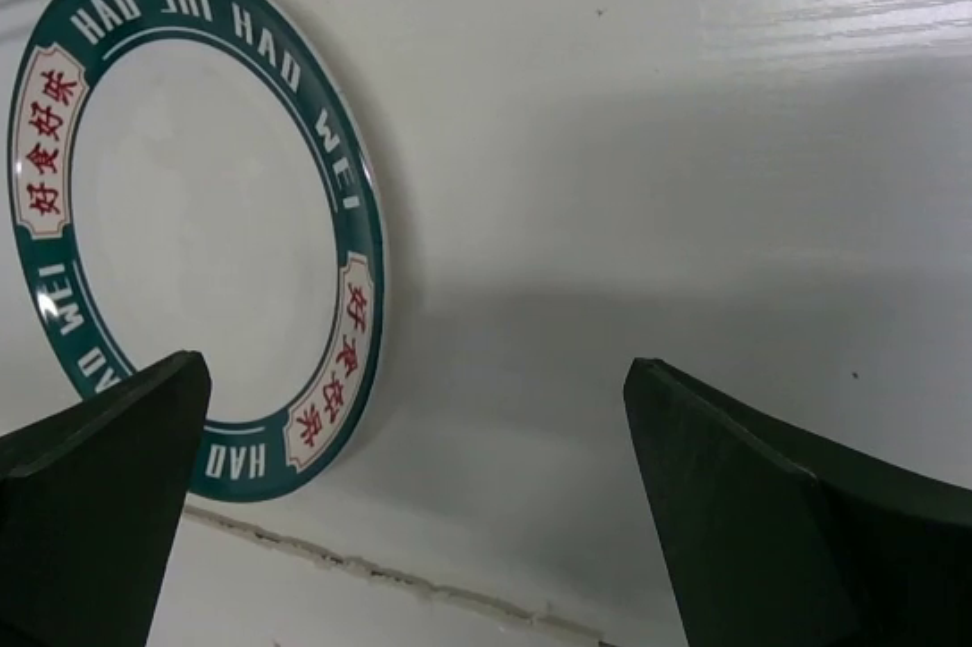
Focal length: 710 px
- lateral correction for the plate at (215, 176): Left
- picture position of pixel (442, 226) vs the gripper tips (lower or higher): Higher
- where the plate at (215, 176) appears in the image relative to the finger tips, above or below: Above
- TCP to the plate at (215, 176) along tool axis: 9.4 centimeters
